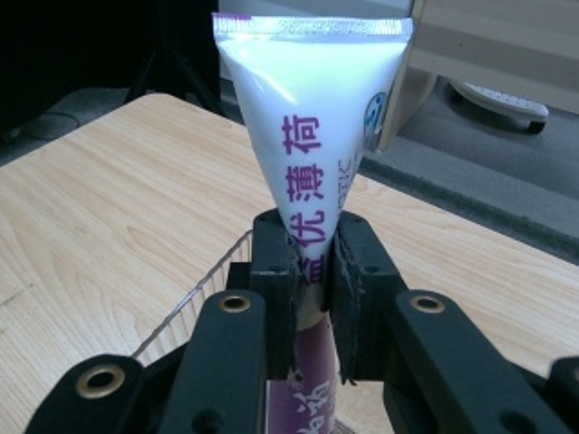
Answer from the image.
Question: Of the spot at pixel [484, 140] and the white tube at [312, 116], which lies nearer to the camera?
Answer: The white tube at [312, 116], I think.

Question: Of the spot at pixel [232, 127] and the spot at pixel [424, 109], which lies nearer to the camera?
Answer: The spot at pixel [232, 127], I think.

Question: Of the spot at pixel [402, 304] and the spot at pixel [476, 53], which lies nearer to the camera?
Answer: The spot at pixel [402, 304], I think.

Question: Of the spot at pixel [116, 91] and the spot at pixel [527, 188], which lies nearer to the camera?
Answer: The spot at pixel [527, 188], I think.

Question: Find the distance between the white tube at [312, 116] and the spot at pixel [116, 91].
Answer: Straight line: 1.84 m.

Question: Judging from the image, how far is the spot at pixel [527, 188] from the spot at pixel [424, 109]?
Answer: About 0.55 m.

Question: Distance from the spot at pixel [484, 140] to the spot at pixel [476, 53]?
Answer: 0.50 m or so.

